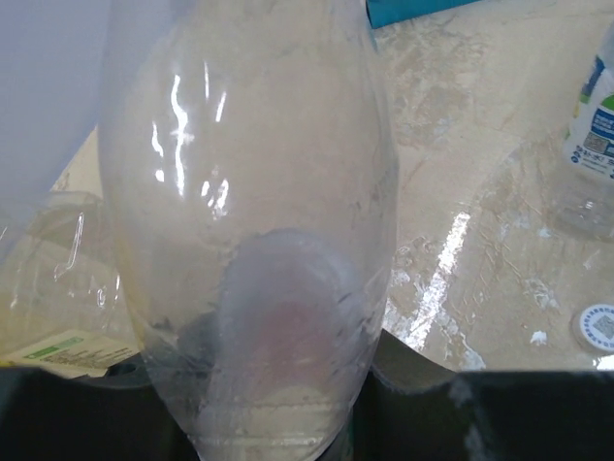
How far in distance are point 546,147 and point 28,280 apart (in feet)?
1.17

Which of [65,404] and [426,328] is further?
[426,328]

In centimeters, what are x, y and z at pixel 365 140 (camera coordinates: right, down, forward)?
(5.5, -8.4, 35.3)

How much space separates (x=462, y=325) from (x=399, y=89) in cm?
23.7

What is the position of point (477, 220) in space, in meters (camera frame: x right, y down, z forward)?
(0.135, -0.008, 0.294)

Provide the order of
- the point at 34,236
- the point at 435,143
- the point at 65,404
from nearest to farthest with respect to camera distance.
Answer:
the point at 65,404
the point at 34,236
the point at 435,143

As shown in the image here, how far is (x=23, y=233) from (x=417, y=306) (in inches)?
9.72

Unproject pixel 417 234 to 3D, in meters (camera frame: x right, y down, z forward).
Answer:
(0.091, 0.003, 0.308)

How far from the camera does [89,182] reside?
0.50 m

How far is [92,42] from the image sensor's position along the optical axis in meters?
0.52

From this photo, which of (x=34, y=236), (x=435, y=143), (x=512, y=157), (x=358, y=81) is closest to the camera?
(x=34, y=236)

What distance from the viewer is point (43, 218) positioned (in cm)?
18.3

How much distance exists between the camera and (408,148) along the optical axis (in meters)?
0.34

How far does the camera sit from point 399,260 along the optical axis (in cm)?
30.4

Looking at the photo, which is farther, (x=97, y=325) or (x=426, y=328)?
(x=426, y=328)

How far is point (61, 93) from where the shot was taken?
509mm

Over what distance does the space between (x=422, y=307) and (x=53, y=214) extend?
24.2cm

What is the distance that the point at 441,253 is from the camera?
29.4cm

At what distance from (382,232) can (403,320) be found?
0.08 m

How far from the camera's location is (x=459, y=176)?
0.32m

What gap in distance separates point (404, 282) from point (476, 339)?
0.07 m

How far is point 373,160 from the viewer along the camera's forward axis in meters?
0.35

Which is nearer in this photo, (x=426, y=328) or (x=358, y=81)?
(x=426, y=328)
